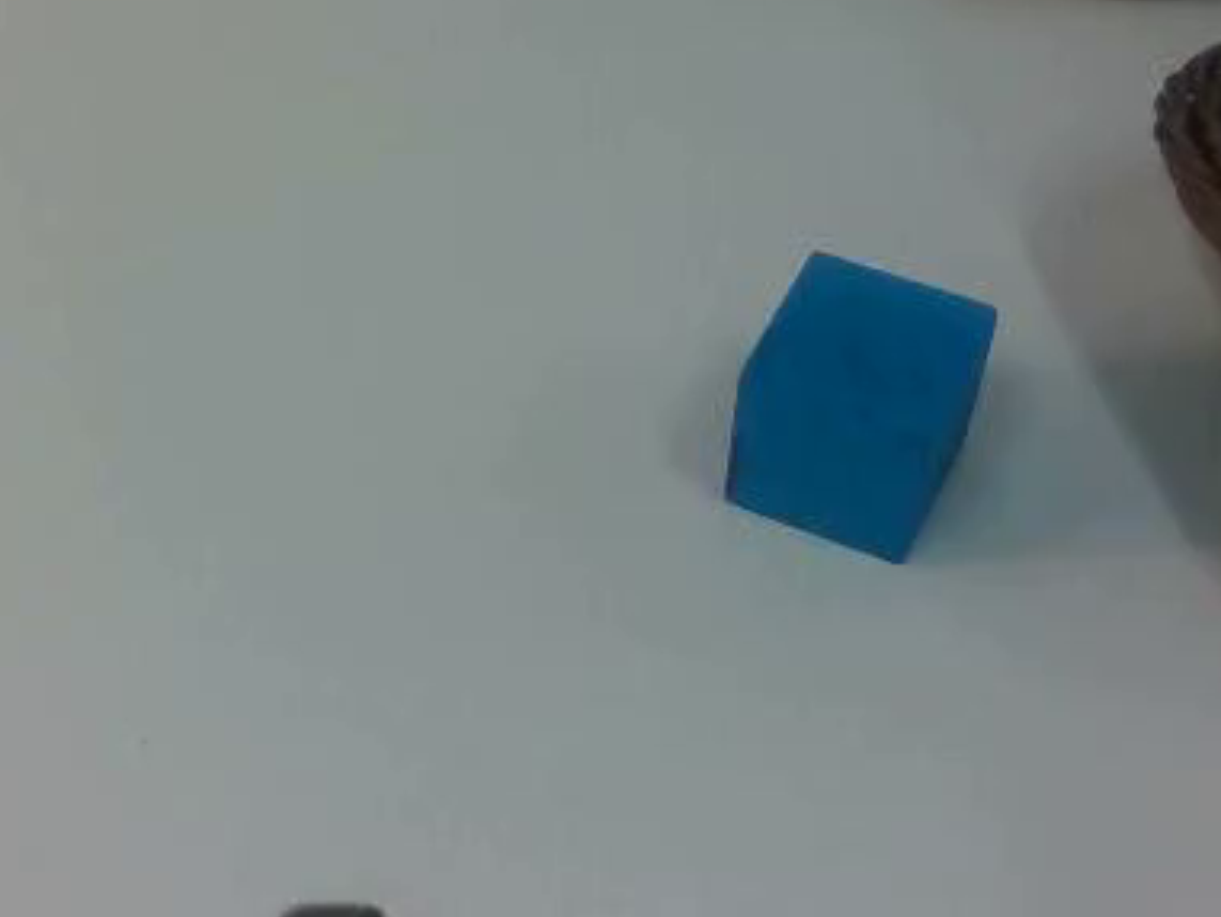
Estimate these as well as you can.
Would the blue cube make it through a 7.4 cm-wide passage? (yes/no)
yes

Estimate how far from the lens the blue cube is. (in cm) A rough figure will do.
about 47 cm

